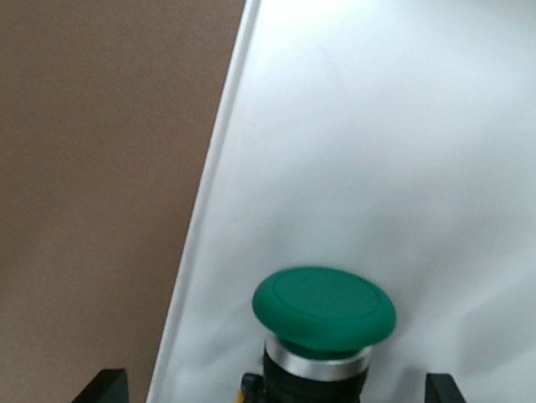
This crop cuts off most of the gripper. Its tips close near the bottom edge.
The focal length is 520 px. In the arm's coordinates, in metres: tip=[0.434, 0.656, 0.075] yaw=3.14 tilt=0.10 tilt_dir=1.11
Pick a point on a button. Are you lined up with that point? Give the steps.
Button: at (322, 336)
Spot straight below the gripper: (288, 344)
Error right in the image ≈ 0.012 m
Error up in the image ≈ 0.003 m
Image right, in the arm's axes = (cos(yaw), sin(yaw)) = (cos(3.14), sin(3.14)) = (-1.000, 0.002)
Image up, in the arm's axes = (-sin(yaw), cos(yaw)) = (-0.002, -1.000)
Move = error right · image right + error up · image up = 0.012 · (-1.000, 0.002) + 0.003 · (-0.002, -1.000) = (-0.012, -0.003) m
Goal = tip + move = (0.434, 0.656) + (-0.012, -0.003) = (0.422, 0.653) m
Distance to move = √((-0.012)² + (-0.003)²) = 0.012 m
Lined up (within 0.02 m)? 0.012 < 0.02, so yes
